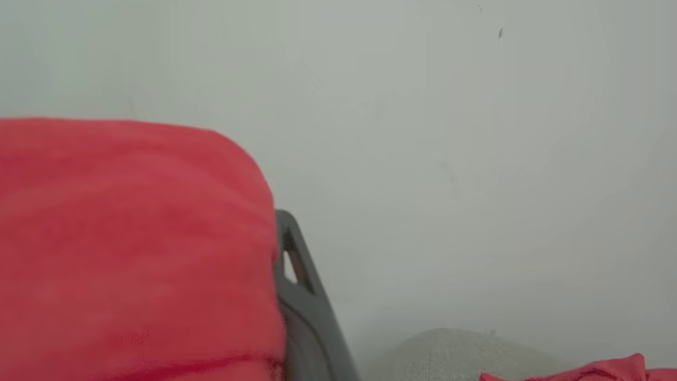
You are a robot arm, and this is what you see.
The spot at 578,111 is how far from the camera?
~49.8 centimetres

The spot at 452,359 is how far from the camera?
~43.9 centimetres

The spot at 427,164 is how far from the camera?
~54.7 centimetres

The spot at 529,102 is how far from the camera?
~50.4 centimetres

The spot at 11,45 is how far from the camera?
~59.1 centimetres

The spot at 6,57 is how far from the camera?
~59.8 centimetres

